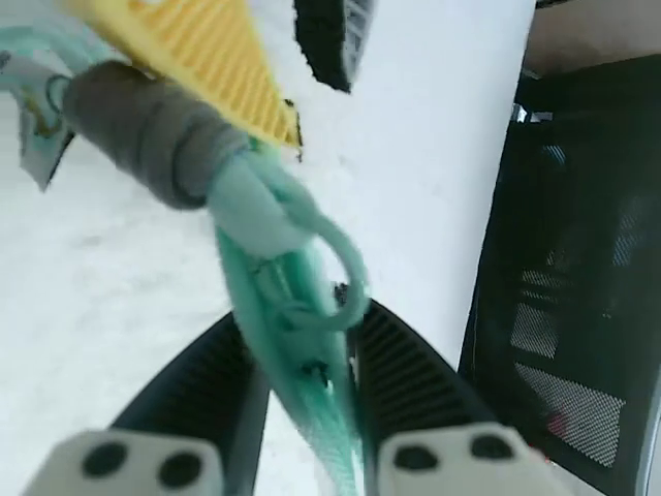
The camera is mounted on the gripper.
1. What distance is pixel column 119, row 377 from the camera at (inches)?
Its depth is about 9.9 inches.
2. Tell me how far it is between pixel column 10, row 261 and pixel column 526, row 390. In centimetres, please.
53.7 centimetres
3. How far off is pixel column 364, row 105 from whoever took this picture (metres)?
The camera is 0.361 metres from pixel column 364, row 105.
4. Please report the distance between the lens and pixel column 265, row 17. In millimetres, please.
Estimated at 289 millimetres.
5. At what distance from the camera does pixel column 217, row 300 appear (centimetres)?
About 28.9 centimetres.
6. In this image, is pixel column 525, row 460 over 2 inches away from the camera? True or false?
true
